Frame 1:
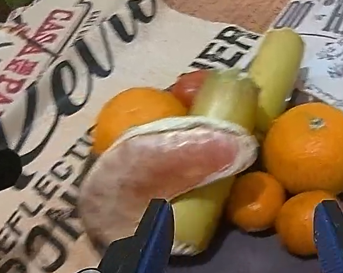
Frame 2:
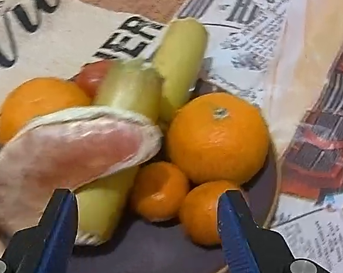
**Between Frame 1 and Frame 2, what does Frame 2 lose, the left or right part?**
Left.

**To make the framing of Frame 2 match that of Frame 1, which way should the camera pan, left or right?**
Left.

